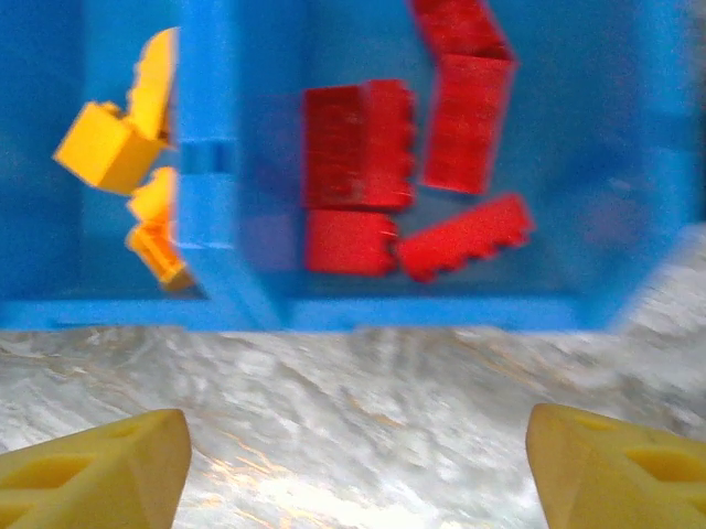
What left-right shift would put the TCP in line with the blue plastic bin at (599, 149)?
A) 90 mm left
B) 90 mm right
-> B) 90 mm right
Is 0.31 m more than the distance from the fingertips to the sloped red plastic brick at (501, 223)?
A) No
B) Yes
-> B) Yes
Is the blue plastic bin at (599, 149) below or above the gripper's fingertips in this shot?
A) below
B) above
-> B) above
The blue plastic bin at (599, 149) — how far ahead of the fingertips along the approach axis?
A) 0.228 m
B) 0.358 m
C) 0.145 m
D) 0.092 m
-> D) 0.092 m
